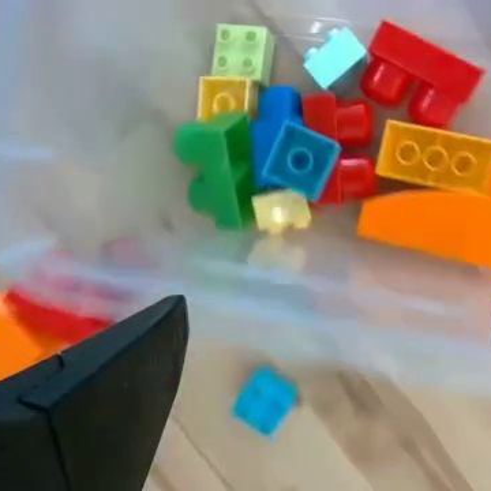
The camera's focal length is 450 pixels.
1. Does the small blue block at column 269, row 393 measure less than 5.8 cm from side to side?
Yes
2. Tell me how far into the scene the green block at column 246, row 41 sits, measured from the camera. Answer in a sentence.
It's 26.7 cm away.
